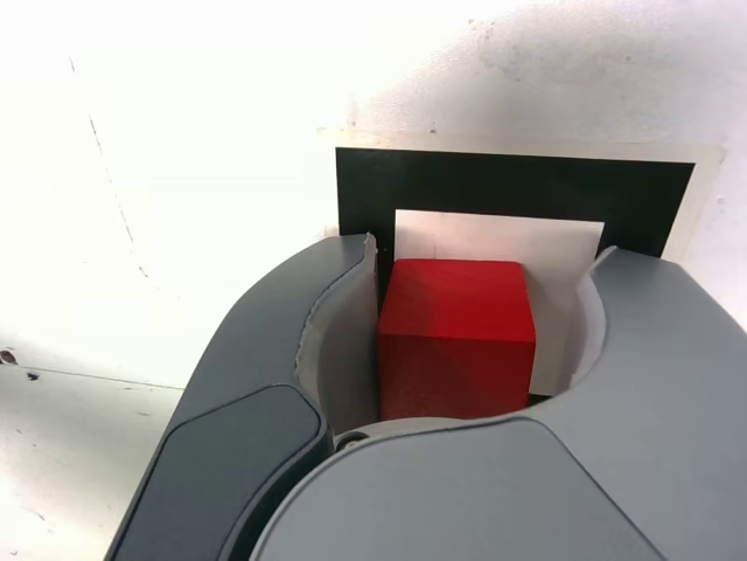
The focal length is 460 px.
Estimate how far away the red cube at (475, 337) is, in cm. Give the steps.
Real span ≈ 3.9 cm
Opposite edges: (377, 339), (533, 337)
Span in pixels = √((533 − 377)² + (339 − 337)²) = 156 px
Depth = focal length × real span / span in pixels = 460 × 3.9 / 156 = 11.5 cm
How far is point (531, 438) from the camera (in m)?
0.060
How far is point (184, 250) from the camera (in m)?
0.163
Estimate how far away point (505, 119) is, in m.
0.122
